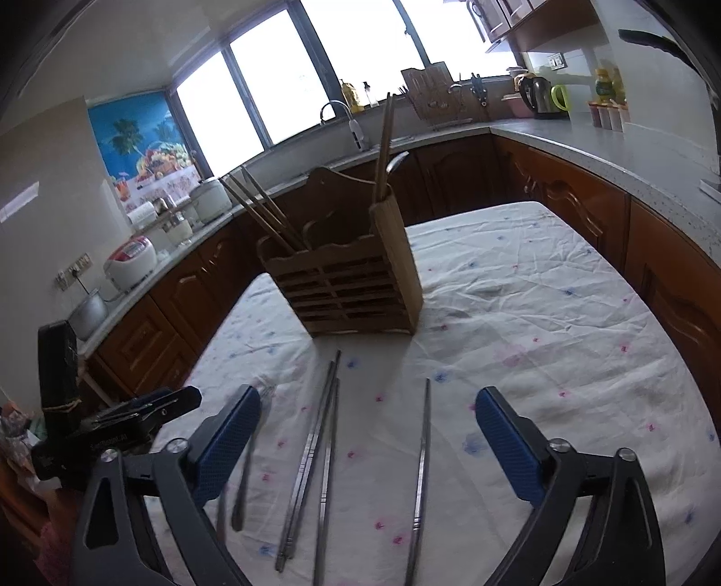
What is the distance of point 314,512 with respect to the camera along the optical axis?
15.5 centimetres

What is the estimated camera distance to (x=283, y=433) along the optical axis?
22.3 cm

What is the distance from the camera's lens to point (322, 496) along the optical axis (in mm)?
164

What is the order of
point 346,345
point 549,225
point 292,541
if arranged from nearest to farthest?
point 292,541, point 346,345, point 549,225

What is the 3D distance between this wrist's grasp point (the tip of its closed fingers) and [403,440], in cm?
8.4

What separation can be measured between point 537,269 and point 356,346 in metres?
0.219

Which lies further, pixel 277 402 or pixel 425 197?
pixel 425 197

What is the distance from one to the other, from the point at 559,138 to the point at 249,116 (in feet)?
6.138

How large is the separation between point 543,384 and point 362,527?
6.35 inches

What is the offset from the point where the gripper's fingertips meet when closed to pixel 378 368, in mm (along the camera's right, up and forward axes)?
(11, -18, 118)

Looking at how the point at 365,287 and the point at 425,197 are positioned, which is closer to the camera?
the point at 365,287

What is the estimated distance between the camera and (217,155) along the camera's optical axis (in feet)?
5.473

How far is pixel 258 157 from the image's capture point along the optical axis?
5.115 feet

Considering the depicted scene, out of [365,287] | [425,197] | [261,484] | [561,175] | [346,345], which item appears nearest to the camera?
[261,484]

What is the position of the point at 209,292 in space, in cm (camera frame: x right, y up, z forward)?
(-71.3, 7.4, 112.9)

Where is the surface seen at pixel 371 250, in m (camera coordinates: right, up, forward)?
(0.005, 0.046, 0.221)

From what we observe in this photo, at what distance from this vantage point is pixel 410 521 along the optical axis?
0.133 m

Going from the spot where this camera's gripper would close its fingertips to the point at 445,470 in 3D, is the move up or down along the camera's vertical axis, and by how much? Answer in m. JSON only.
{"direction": "down", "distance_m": 0.069}

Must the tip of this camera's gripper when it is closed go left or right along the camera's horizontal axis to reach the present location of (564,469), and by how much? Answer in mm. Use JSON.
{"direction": "right", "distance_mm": 54}

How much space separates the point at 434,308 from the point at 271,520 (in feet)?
0.818

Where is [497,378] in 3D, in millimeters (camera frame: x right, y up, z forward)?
(102, -54, 191)

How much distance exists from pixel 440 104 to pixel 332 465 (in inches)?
58.51

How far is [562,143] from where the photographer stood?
340 millimetres

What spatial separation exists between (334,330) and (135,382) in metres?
0.926

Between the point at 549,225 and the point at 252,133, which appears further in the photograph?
the point at 252,133

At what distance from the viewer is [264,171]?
1.610 meters

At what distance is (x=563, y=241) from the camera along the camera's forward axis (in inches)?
11.21
